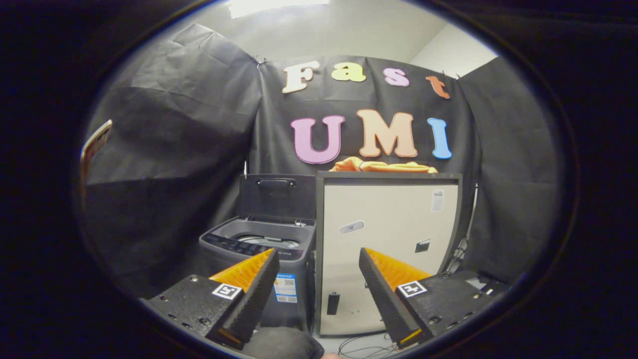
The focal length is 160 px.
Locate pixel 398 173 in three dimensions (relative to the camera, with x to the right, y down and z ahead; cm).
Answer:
(15.5, -3.0, 31.3)

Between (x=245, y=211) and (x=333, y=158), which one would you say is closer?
(x=245, y=211)

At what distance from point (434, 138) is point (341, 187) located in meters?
0.801

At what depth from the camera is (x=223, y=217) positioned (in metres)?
0.659

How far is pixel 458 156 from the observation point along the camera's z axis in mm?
736

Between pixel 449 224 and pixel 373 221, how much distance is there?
0.214 metres

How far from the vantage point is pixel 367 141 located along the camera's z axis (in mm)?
788

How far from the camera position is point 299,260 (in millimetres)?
381

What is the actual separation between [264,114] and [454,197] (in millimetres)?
1000

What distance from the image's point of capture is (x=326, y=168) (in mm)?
871

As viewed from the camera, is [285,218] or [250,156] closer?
[285,218]

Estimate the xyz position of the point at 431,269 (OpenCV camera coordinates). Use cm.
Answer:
(30.5, 27.0, 32.3)

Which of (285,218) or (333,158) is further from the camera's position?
(333,158)

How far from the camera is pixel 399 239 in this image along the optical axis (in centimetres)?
32.7

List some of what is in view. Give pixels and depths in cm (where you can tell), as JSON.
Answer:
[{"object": "dark cloth wall", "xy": [164, 149]}, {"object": "orange clothes", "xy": [381, 166], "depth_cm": 32.1}, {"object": "washing machine", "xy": [292, 266], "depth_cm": 36.9}, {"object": "pale cabinet", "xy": [389, 249], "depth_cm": 33.1}, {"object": "open drum", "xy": [269, 241], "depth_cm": 62.7}, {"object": "label", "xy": [285, 288], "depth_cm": 36.5}]

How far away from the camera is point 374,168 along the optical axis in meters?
0.329

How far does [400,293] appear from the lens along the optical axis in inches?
2.38

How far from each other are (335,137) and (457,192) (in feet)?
2.192
